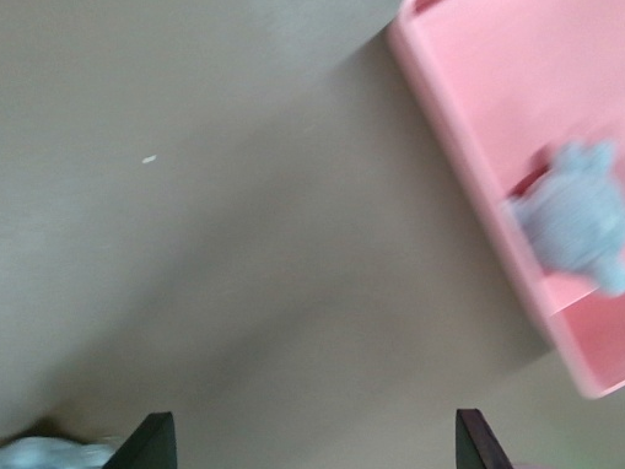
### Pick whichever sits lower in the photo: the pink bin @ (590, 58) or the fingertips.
The fingertips.

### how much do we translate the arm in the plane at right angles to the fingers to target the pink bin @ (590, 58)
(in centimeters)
Right by 20.4 centimetres / up by 18.1 centimetres.

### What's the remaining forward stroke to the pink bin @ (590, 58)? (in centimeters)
22.8 centimetres.

